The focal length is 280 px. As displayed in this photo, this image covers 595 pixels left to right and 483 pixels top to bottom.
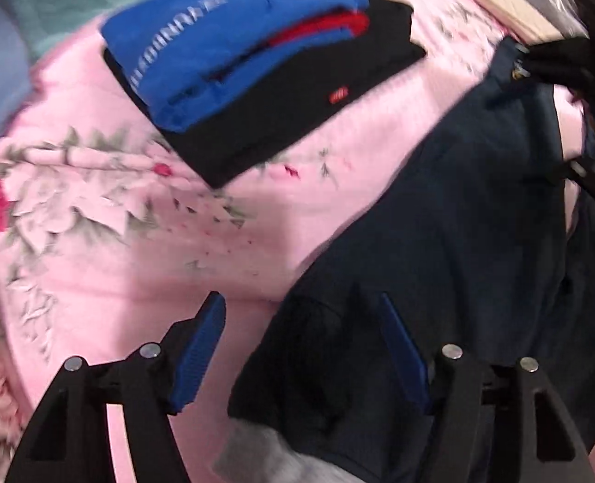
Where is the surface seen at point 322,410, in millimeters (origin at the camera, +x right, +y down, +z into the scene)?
(11, 78, 114)

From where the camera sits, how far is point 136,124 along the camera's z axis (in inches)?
7.33

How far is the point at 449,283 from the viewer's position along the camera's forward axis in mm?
146

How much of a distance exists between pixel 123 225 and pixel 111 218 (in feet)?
0.04

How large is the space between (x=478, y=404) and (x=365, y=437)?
7.8 cm

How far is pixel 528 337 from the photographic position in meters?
0.13

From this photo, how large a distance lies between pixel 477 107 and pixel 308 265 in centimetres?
23.6

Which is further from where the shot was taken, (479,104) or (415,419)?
(479,104)

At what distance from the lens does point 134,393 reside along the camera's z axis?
0.06 m

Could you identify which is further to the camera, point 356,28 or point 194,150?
point 356,28

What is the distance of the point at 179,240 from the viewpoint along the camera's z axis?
0.16 metres

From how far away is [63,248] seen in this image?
14.9 cm

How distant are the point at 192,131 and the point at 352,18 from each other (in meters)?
0.17

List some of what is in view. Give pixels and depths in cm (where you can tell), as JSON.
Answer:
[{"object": "pink floral bedspread", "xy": [125, 252], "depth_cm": 15.5}, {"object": "grey cuff", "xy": [282, 478]}]

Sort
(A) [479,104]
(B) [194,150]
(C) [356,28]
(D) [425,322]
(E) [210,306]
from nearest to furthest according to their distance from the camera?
1. (E) [210,306]
2. (D) [425,322]
3. (B) [194,150]
4. (C) [356,28]
5. (A) [479,104]

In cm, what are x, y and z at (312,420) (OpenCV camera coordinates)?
(0.7, 8.3, 11.2)

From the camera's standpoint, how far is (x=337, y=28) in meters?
0.18

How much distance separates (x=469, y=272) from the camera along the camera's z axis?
0.492ft
